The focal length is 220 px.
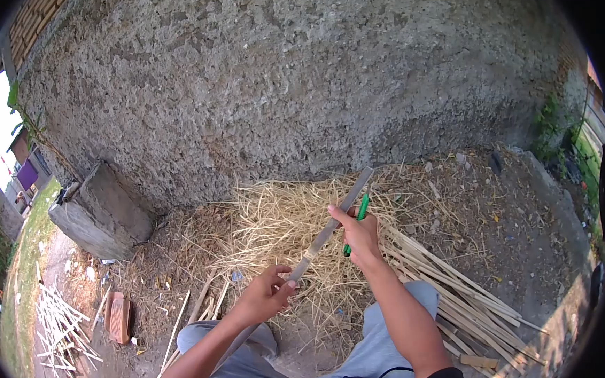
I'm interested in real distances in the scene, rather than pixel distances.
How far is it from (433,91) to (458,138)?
43.4 cm

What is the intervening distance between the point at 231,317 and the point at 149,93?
2.852 feet

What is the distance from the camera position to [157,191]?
1.011 metres

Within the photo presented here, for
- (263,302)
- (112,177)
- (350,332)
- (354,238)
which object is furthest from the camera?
(112,177)

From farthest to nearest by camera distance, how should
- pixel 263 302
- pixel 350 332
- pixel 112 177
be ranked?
pixel 112 177
pixel 350 332
pixel 263 302

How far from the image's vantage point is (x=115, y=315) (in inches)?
28.65

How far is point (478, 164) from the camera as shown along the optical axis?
41.18 inches

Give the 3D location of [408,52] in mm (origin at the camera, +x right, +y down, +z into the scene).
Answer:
(465, -581, 700)

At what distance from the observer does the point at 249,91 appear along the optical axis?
0.756m

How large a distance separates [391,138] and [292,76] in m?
0.586

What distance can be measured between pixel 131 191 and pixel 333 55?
123.6cm

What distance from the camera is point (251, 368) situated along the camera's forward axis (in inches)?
14.02

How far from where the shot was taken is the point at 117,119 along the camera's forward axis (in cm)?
66.6

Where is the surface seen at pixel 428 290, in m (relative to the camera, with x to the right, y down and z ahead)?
(0.271, 0.212, 0.361)

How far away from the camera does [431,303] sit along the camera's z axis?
334 mm

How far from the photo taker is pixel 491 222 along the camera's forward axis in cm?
86.5

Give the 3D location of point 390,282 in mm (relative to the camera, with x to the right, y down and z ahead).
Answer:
(156, 163, 330)

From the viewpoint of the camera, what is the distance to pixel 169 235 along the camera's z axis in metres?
1.034

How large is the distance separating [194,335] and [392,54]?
1129mm

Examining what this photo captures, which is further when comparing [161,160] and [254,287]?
[161,160]

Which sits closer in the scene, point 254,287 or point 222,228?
point 254,287

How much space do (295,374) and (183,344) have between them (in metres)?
0.523

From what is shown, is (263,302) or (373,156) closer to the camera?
(263,302)
